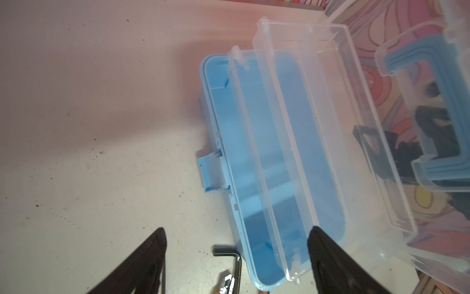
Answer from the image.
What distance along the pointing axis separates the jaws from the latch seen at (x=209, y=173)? 14.3cm
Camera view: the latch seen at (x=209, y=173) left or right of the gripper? left
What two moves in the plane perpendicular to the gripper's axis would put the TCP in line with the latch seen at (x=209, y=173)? left: 3.8cm; down: 6.0cm
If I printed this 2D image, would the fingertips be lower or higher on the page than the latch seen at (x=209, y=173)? lower
